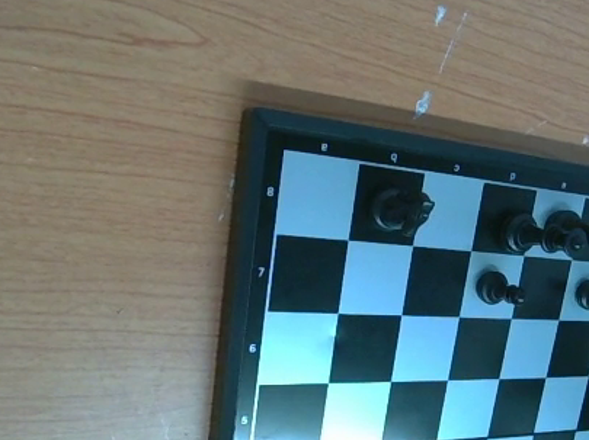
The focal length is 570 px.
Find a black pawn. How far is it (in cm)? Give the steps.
Location: (495, 288)
Endpoints: (476, 287), (518, 287)
Span in the image = 518 - 476 = 42 px
Actual span ≈ 2.0 cm
Distance = focal length × actual span / span in the image = 570 × 2.0 / 42 = 27.1 cm
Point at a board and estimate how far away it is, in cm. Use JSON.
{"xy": [403, 423], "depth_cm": 27.0}
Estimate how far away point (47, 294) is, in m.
0.213
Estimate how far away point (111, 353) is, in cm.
22.7
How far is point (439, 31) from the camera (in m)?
0.248
